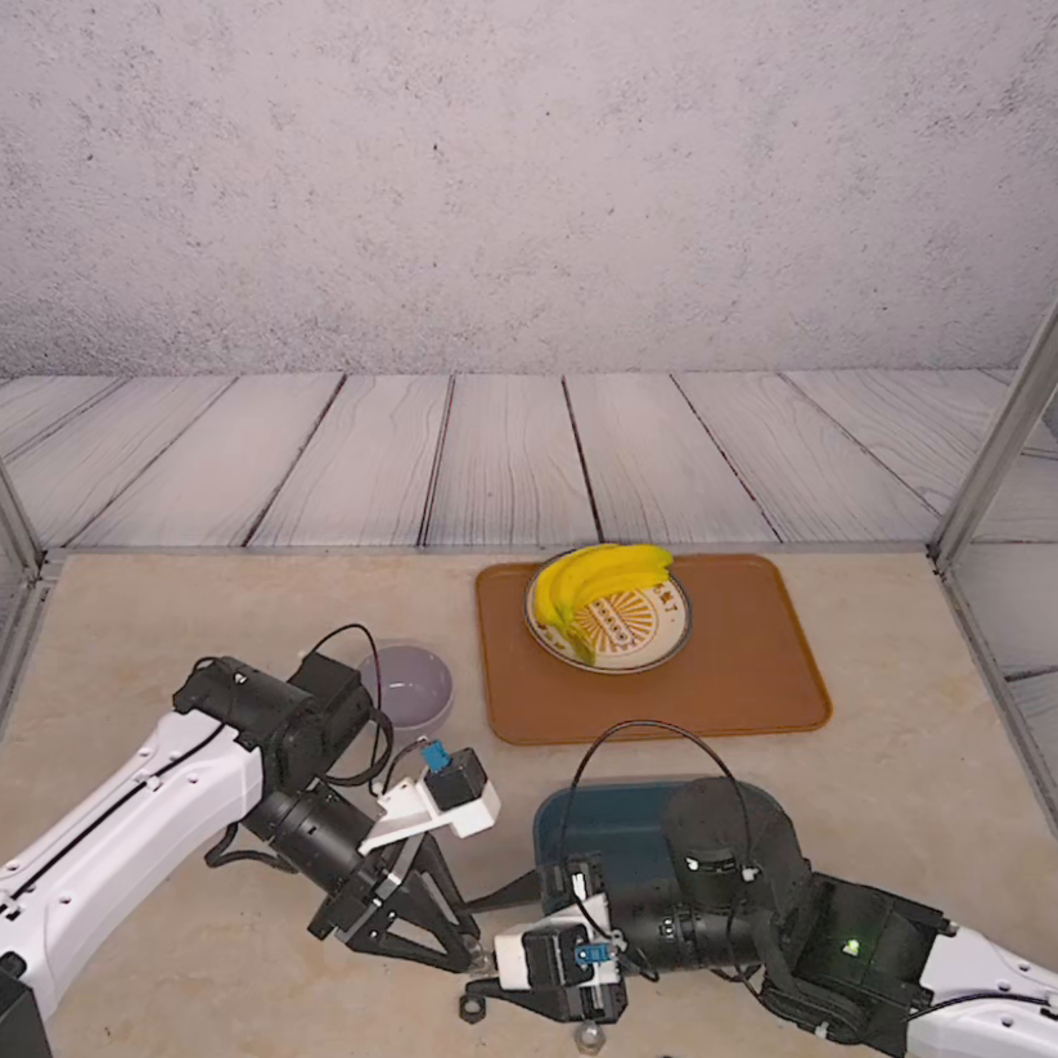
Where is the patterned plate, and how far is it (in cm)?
(615, 611), 116.0 cm
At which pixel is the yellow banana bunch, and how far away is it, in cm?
(566, 582), 111.7 cm
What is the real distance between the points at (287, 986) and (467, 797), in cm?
38.1
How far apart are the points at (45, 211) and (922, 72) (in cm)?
81.1
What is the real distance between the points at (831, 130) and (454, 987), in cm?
85.2
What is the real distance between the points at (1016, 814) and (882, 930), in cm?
57.5
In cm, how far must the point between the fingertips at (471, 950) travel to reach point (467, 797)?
11.8
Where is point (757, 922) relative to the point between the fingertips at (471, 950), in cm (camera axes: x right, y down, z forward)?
15.7, -5.3, -11.1
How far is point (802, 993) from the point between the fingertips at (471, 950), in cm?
21.6
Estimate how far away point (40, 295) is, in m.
1.001
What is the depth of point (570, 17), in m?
0.816
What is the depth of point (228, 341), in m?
1.052
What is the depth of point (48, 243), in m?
0.961
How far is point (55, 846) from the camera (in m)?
0.487
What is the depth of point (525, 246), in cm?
96.7
